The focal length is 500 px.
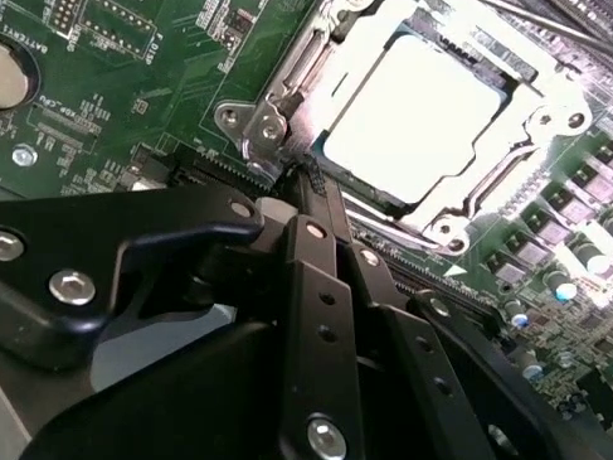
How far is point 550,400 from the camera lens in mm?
240

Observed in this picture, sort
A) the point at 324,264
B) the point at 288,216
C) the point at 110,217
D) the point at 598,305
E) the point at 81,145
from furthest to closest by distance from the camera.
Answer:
the point at 598,305 > the point at 81,145 > the point at 288,216 > the point at 324,264 > the point at 110,217

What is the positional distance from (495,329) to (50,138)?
17.8cm

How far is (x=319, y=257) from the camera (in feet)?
0.37

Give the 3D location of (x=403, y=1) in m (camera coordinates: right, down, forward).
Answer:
(0.026, -0.061, 0.135)

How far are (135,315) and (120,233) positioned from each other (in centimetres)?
1.9

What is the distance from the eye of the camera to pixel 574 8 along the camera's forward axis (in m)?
0.14

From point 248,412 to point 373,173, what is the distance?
0.10 meters

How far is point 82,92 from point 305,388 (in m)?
0.12

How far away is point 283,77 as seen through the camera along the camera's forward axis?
14.6cm

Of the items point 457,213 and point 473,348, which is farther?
point 457,213

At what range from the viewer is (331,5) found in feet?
0.45

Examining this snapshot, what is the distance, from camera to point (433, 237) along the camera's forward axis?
18.0 cm

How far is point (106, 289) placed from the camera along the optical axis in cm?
7.5

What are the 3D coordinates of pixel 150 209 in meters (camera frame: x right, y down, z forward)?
(-0.031, -0.004, 0.098)

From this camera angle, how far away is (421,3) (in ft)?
0.45

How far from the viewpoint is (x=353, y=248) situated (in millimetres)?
128

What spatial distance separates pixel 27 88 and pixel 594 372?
0.25 meters

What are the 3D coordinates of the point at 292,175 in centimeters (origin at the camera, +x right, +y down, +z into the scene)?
(-0.4, -1.7, 15.5)

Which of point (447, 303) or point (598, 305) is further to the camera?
point (598, 305)

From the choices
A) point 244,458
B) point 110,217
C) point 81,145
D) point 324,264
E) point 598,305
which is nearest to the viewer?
point 244,458

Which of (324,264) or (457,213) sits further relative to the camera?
(457,213)

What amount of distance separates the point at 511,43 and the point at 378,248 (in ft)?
0.26
